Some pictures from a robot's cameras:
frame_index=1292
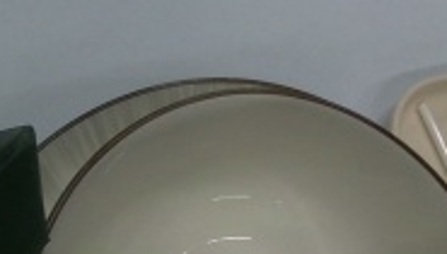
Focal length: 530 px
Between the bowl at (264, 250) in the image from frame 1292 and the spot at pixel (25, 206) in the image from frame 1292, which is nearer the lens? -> The spot at pixel (25, 206) in the image from frame 1292
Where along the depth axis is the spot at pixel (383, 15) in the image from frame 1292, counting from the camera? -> About 263 millimetres
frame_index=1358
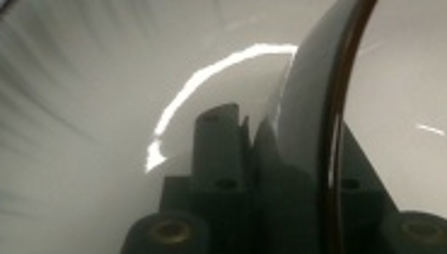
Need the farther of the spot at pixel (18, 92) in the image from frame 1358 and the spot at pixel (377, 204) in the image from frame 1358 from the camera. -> The spot at pixel (18, 92) in the image from frame 1358
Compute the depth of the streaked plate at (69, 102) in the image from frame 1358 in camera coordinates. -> About 113 millimetres
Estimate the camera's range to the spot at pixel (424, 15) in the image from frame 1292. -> About 269 millimetres
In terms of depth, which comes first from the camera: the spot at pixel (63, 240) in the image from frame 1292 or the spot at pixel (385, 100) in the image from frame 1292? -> The spot at pixel (63, 240) in the image from frame 1292
